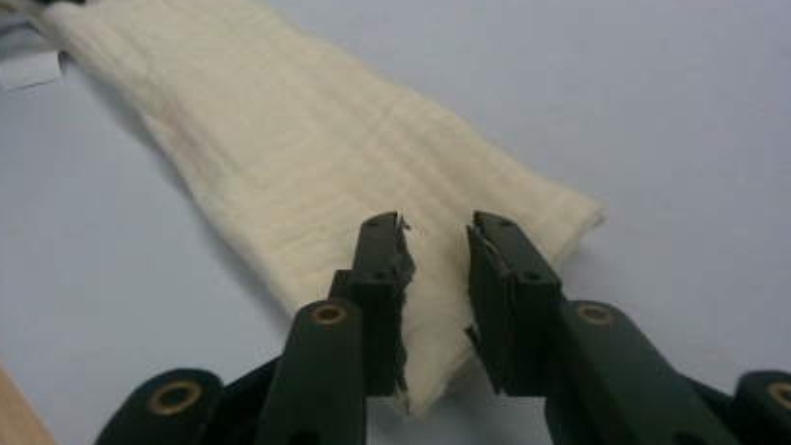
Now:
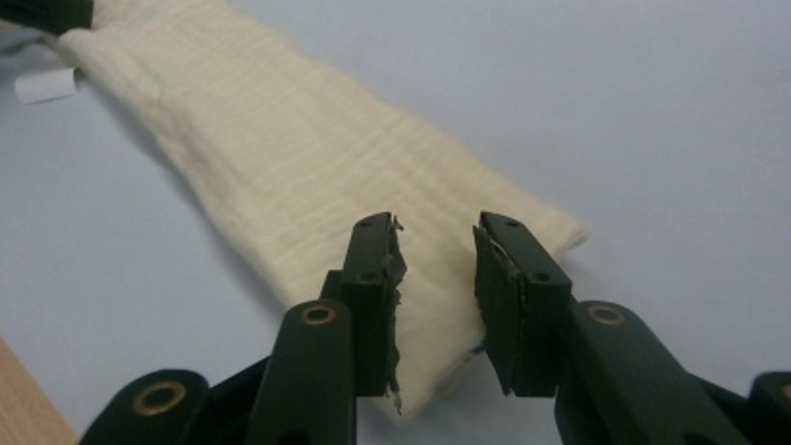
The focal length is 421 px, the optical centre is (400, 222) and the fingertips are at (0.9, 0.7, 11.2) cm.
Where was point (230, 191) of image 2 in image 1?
[222, 178]
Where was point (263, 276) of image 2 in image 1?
[256, 270]
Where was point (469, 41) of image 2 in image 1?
[474, 18]
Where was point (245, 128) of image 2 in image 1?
[239, 110]
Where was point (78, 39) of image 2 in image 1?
[62, 13]
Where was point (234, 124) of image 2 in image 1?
[227, 105]
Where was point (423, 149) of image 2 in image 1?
[424, 132]
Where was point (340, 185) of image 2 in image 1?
[340, 178]
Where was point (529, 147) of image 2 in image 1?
[539, 125]
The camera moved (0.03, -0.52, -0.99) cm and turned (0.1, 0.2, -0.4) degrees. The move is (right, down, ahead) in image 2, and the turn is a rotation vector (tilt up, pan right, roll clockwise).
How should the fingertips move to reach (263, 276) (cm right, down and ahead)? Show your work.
Match in image 1: (256, 270)
Lens distortion: small
With the camera's turn undone = (256, 270) rotated by (-0.1, -0.2, 0.4) degrees = (254, 270)
Shift in x = 254 - 263 = -9 px, too small to triangulate
Depth by eye ≈ 11.8 cm
Right of the camera = (x - centre x) × depth / focal length = (263 - 400) × 11.8 / 421 = -3.8 cm
Down from the camera = (y - centre y) × depth / focal length = (276 - 222) × 11.8 / 421 = 1.5 cm
From the fingertips = (right, down, depth) - fingertips = (-3.8, 1.5, 11.8) - (0.9, 0.7, 11.2) = (-4.7, 0.8, 0.6) cm
Would closing now pinch that exact spot? maybe
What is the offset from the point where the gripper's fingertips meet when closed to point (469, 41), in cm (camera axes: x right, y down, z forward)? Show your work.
Match in image 1: (474, 18)
Lens distortion: small
With the camera's turn undone = (474, 18) rotated by (-0.1, -0.2, 0.4) degrees = (474, 20)
Shift in y = 20 - 41 = -21 px
Pixels from centre = 20 - 222 = -202 px
Depth = (focal length × move down - pixels from centre × move ahead) / shift = (421 × (-0.52) - (-202) × (-0.99)) / (-21) = (-218.92 - 199.98) / (-21) = -418.9 / (-21) = 19.9 cm
Right of the camera = (x - centre x) × depth / focal length = (469 - 400) × 19.9 / 421 = 3.3 cm
Down from the camera = (y - centre y) × depth / focal length = (41 - 222) × 19.9 / 421 = -8.6 cm
From the fingertips = (right, down, depth) - fingertips = (3.3, -8.6, 19.9) - (0.9, 0.7, 11.2) = (2.4, -9.3, 8.7) cm
Would closing now pinch that exact spot? no
